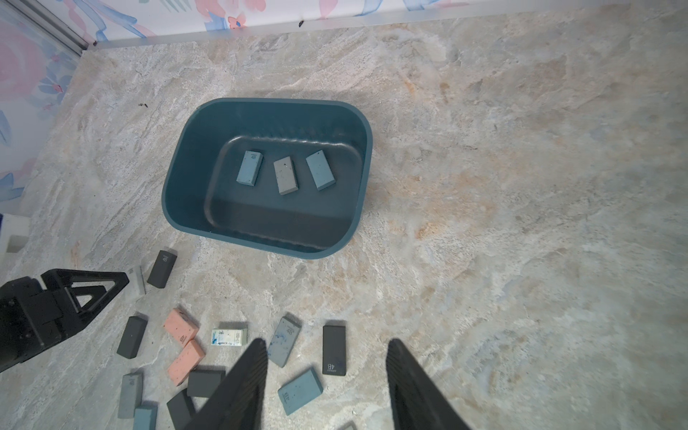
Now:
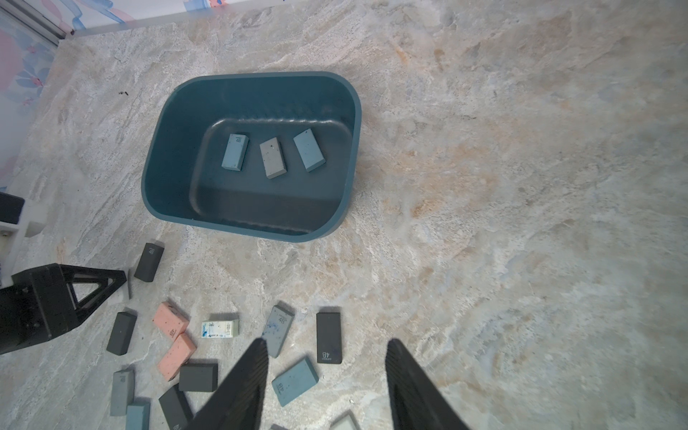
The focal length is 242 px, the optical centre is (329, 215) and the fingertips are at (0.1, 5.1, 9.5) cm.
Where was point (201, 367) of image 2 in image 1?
[209, 373]
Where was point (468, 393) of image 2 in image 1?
[465, 409]
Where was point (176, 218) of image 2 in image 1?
[192, 229]
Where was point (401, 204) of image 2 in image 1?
[406, 226]
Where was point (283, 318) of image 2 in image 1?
[291, 329]
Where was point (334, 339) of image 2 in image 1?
[339, 351]
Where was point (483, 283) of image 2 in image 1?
[481, 305]
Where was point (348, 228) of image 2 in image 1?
[355, 246]
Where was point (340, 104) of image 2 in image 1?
[351, 130]
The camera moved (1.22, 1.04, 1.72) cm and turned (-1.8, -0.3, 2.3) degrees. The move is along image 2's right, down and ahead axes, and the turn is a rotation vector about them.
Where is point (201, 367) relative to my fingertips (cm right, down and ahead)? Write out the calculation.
Same point in image 1: (209, 373)
Lens distortion: small
Without the rotation = (209, 373) rotated by (1.8, 0.3, -2.3) degrees = (219, 367)
Disparity in x = 219 − 201 = 18 px
Pixels from centre = 219 − 329 = -110 px
Depth = (focal length × move right − pixels from centre × move ahead) ÷ disparity = (242 × 1.22 − (-110) × 1.72) ÷ 18 = (295.24 − (-189.2)) ÷ 18 = 484.44 ÷ 18 = 26.9 cm
Right of the camera ≈ -14.1 cm
Down from the camera ≈ 15.8 cm
From the fingertips = (right, down, depth) − fingertips = (-14.1, 15.8, 26.9) − (0.1, 5.1, 9.5) = (-14.2, 10.7, 17.4) cm
If I closed now, would that point be between the fingertips? no
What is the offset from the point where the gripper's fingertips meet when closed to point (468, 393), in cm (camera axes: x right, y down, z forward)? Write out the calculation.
Same point in image 1: (465, 409)
Lens distortion: small
Without the rotation = (465, 409) rotated by (1.8, 0.3, -2.3) degrees = (471, 392)
Disparity in x = 471 − 468 = 3 px, too small to triangulate
Estimated depth ≈ 21.7 cm
Right of the camera ≈ 12.6 cm
Down from the camera ≈ 15.0 cm
From the fingertips = (right, down, depth) − fingertips = (12.6, 15.0, 21.7) − (0.1, 5.1, 9.5) = (12.5, 9.9, 12.2) cm
If I closed now, would that point be between the fingertips? no
